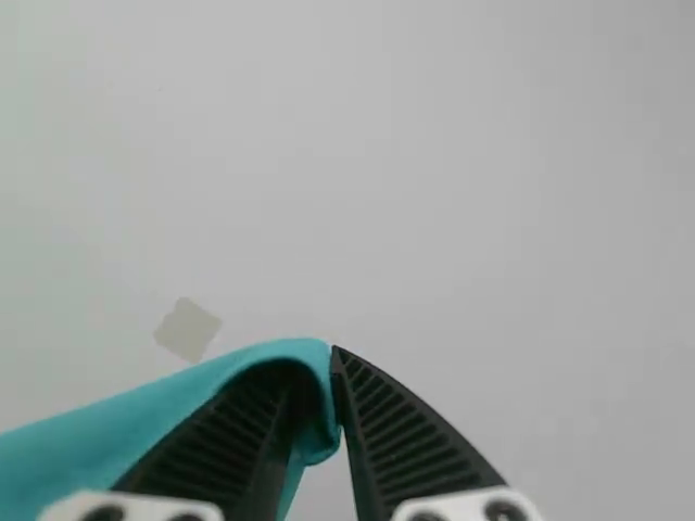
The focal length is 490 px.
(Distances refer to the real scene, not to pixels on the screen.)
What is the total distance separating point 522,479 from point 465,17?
544 mm

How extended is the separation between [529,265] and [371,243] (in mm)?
189

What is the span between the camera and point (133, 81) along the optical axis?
55.2 cm

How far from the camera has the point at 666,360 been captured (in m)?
0.592

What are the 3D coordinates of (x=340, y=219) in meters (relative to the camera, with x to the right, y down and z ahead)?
(-0.002, -0.041, 0.567)

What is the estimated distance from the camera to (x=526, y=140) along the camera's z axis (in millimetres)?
590

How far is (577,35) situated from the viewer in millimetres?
597

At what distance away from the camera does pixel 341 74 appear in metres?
0.573

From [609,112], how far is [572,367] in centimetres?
31.0

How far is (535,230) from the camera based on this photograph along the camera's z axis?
58.7 centimetres

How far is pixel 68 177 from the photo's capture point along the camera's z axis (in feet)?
1.747

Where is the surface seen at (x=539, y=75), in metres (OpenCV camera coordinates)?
(0.236, -0.216, 0.593)

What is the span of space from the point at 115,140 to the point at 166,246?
0.129 meters

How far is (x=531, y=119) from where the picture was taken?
1.939 feet

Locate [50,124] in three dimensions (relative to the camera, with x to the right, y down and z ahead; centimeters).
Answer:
(-31.4, -14.2, 53.3)

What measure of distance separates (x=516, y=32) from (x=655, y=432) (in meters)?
0.507

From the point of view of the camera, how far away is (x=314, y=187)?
0.566 m

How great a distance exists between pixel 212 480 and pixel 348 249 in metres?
0.487
